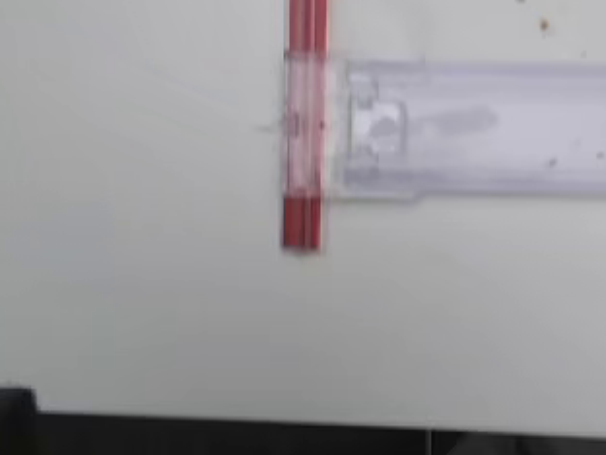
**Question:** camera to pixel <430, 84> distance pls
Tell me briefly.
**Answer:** 24.8 cm, roughly.

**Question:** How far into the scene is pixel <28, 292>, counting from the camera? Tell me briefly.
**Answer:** Approximately 26.0 cm.

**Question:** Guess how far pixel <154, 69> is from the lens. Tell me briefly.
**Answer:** I'd say 25.5 cm.

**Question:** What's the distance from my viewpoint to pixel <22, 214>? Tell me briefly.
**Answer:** The camera is 25.9 cm from pixel <22, 214>.

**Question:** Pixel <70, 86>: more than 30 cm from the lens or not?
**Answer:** nope

